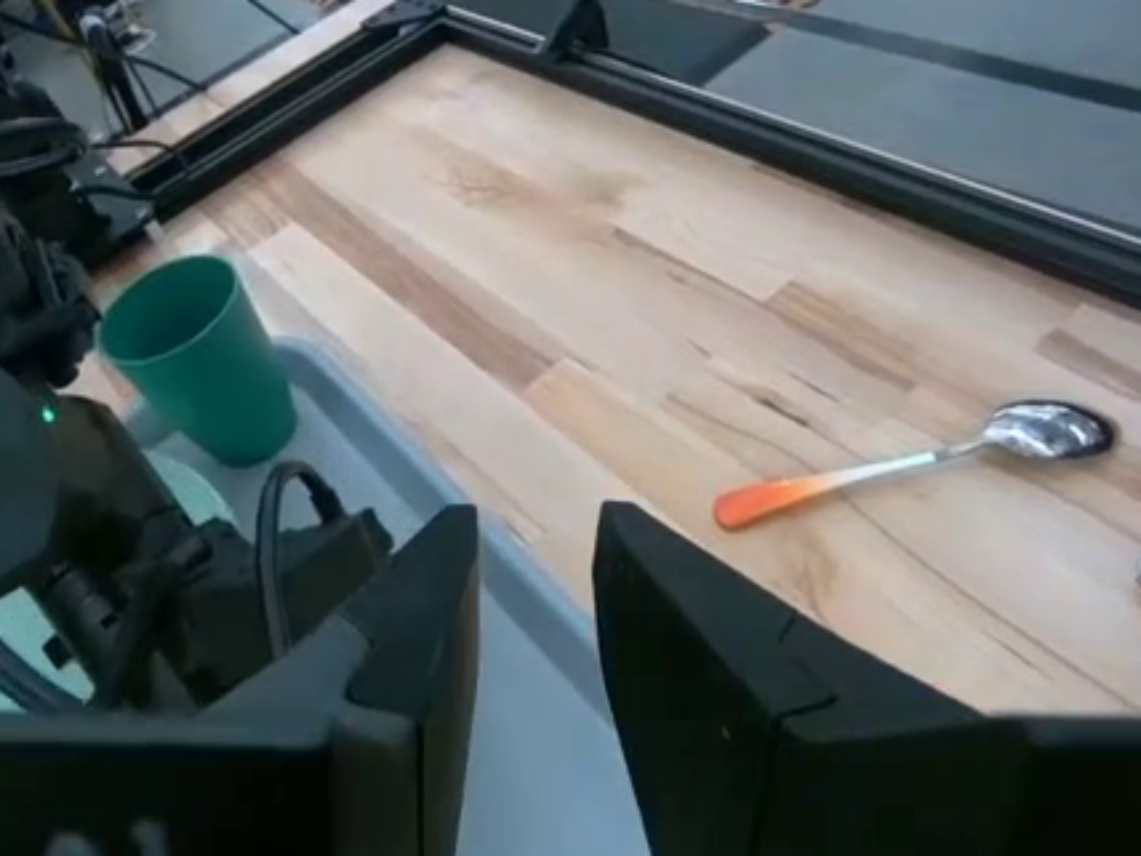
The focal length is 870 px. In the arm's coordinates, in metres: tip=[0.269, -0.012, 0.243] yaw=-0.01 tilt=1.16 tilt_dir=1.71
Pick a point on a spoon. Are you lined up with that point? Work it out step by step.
Spoon: at (1035, 428)
Spot straight below the gripper: below the picture
Error right in the picture ~ 0.167 m
Error up in the picture ~ 0.188 m
Picture right, in the arm's axes = (cos(yaw), sin(yaw)) = (cos(-0.01), sin(-0.01)) = (1.000, -0.010)
Picture up, in the arm's axes = (-sin(yaw), cos(yaw)) = (0.010, 1.000)
Move = error right * picture right + error up * picture up = 0.167 * (1.000, -0.010) + 0.188 * (0.010, 1.000) = (0.169, 0.186) m
Target = tip + move = (0.269, -0.012) + (0.169, 0.186) = (0.438, 0.174) m
Distance to move = sqrt(0.169**2 + 0.186**2) = 0.251 m
Lined up (within 0.02 m)? 0.251 >= 0.02, so no
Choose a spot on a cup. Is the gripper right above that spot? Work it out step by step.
Cup: at (174, 305)
Spot straight below the gripper: below the picture
Error right in the picture ~ -0.233 m
Error up in the picture ~ 0.314 m
Picture right, in the arm's axes = (cos(yaw), sin(yaw)) = (cos(-0.01), sin(-0.01)) = (1.000, -0.010)
Picture up, in the arm's axes = (-sin(yaw), cos(yaw)) = (0.010, 1.000)
Move = error right * picture right + error up * picture up = -0.233 * (1.000, -0.010) + 0.314 * (0.010, 1.000) = (-0.230, 0.316) m
Target = tip + move = (0.269, -0.012) + (-0.230, 0.316) = (0.039, 0.304) m
Distance to move = sqrt((-0.230)**2 + 0.316**2) = 0.391 m
Lined up (within 0.02 m)? 0.391 >= 0.02, so no
